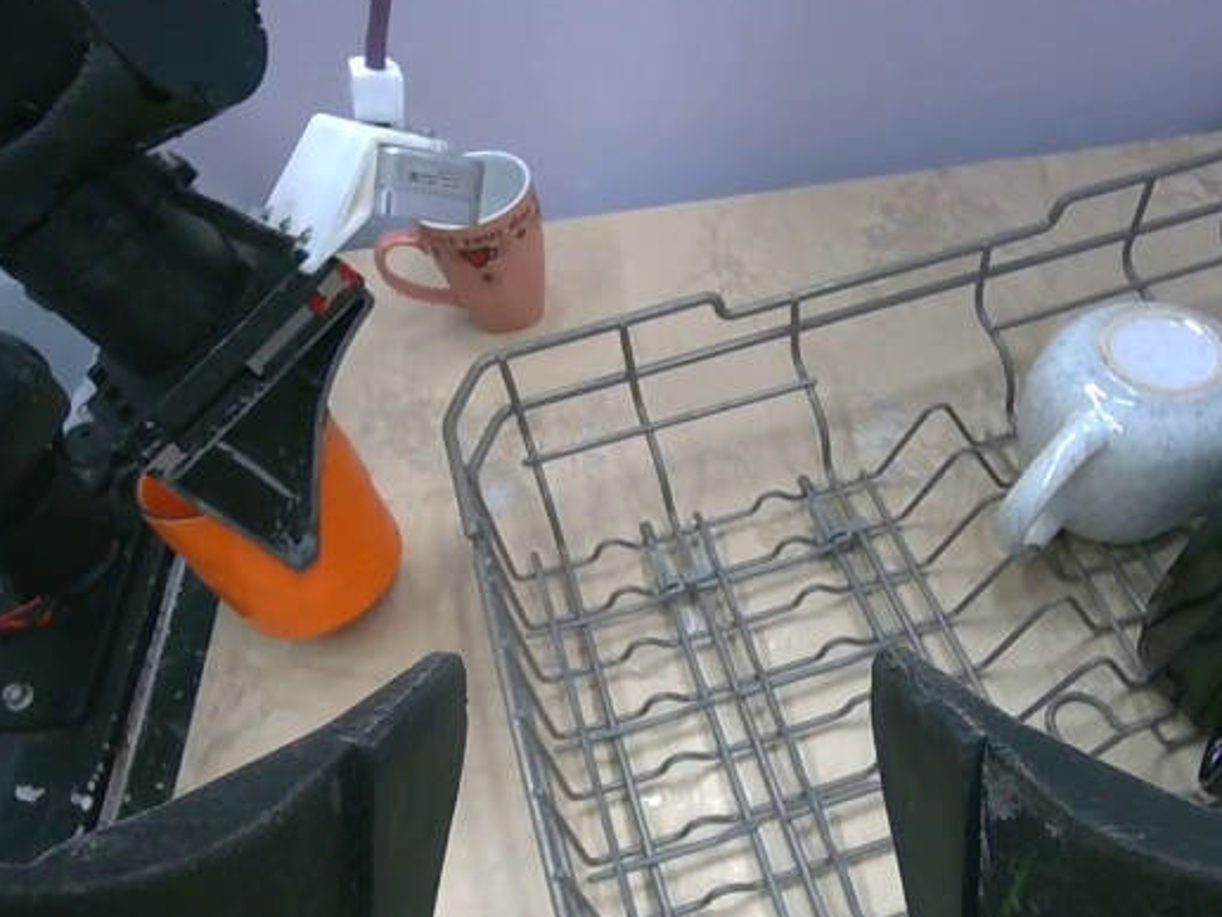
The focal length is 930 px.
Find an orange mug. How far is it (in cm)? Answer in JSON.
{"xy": [493, 264], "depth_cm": 51.9}
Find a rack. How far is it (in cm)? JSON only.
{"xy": [687, 624], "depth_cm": 44.3}
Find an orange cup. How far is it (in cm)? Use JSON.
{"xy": [287, 603], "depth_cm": 40.9}
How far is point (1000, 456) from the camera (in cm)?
47.5
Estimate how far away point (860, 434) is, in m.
0.50
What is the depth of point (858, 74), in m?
0.60
